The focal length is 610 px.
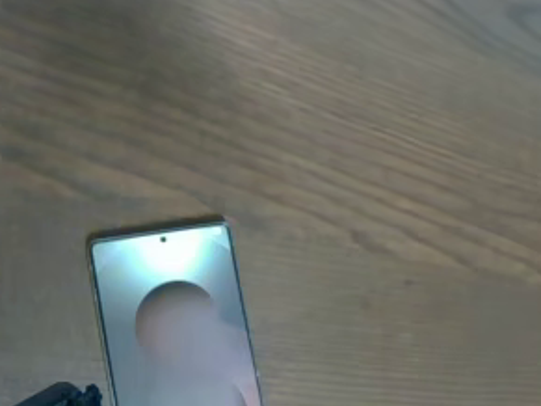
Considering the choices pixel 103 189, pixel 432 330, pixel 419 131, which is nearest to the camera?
pixel 103 189

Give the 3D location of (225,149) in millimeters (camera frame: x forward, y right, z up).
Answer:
(378, -26, 32)

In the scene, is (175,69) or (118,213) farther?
(175,69)

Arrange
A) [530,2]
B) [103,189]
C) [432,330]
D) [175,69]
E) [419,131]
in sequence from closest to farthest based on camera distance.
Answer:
[103,189], [175,69], [432,330], [419,131], [530,2]

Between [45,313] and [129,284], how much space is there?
4.2cm

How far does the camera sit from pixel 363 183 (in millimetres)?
416

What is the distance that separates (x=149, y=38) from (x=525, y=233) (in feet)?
1.054

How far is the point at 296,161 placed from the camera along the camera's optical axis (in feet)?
1.304

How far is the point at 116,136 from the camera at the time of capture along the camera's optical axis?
353 millimetres

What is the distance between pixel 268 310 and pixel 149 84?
0.492 feet

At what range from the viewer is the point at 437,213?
0.439m

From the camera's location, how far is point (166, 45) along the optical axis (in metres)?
0.378

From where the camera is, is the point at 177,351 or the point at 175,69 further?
the point at 175,69

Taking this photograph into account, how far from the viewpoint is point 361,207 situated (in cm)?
41.1

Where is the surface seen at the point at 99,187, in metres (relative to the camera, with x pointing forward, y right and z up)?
(0.343, -0.090, 0.009)

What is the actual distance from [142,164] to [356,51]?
18.1 centimetres

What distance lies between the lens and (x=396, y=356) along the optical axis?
1.302 feet

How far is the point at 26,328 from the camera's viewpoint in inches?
12.36

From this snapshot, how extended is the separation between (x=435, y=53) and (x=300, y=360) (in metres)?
0.267

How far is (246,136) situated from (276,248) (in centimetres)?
7.2

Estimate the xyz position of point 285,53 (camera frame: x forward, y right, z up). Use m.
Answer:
(0.412, 0.011, 0.101)

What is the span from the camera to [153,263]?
0.342 m

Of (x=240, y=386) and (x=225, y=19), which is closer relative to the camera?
(x=240, y=386)
